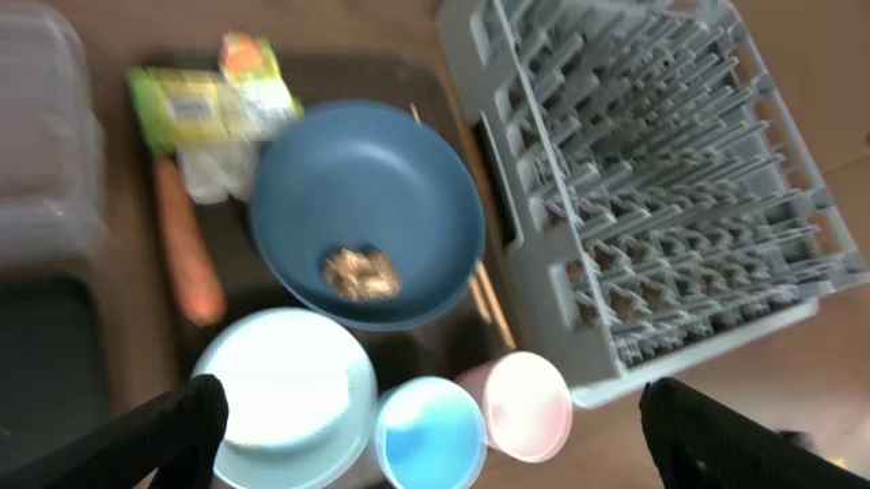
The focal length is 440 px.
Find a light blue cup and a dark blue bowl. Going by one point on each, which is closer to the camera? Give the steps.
Light blue cup: at (430, 428), depth ≈ 34.0 cm
Dark blue bowl: at (363, 185), depth ≈ 42.1 cm
Comparison: 34.0 < 42.1
Closer to the camera: light blue cup
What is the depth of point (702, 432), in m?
0.08
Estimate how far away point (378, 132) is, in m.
0.41
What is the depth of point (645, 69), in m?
0.64
